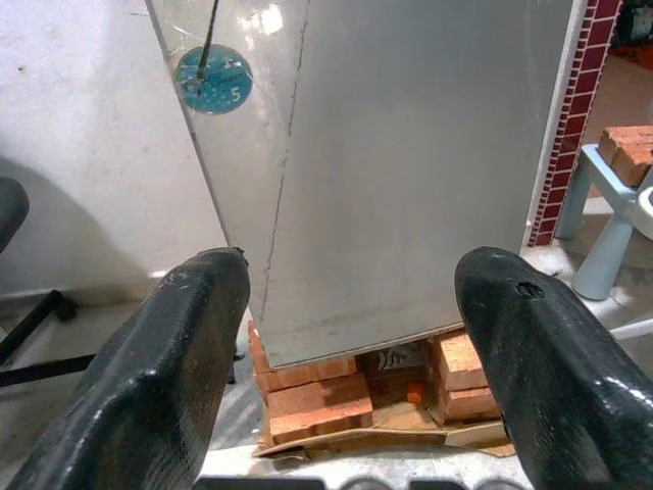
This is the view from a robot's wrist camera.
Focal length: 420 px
Q: Depth to the surface at (619, 192), please. (in millimetres)
A: approx. 905 mm
Q: Depth to the surface at (343, 372), please. (in millimetres)
A: approx. 870 mm
Q: Depth to the surface at (181, 303), please. (in millimetres)
A: approx. 69 mm
Q: Depth to the surface at (548, 15), please. (in millimetres)
A: approx. 461 mm
Q: Depth to the surface at (591, 246), please. (in millimetres)
A: approx. 1159 mm
